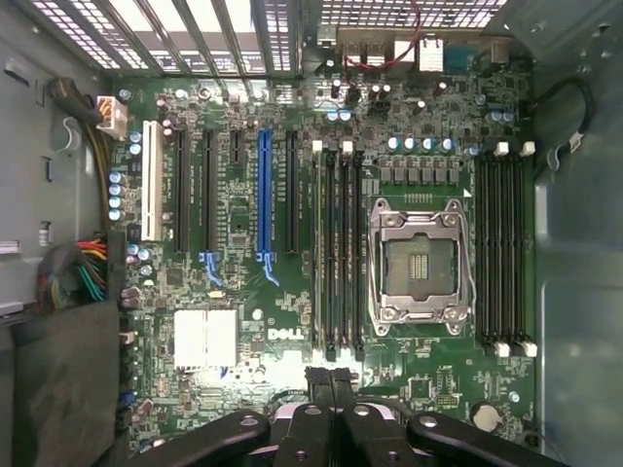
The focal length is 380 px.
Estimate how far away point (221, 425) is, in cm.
8.9
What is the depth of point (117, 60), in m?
0.264
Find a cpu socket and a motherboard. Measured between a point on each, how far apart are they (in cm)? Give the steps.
Cpu socket: pixel (421, 281), depth ≈ 29.0 cm
Motherboard: pixel (329, 221), depth ≈ 29.0 cm
Difference in the image plane ≈ 8.3 cm
Depth difference = 29.0 - 29.0 = 0.0 cm
Distance = √(difference in the image plane² + depth difference²) = √(8.3² + 0.0²) = 8.3 cm
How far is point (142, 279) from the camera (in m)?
0.287
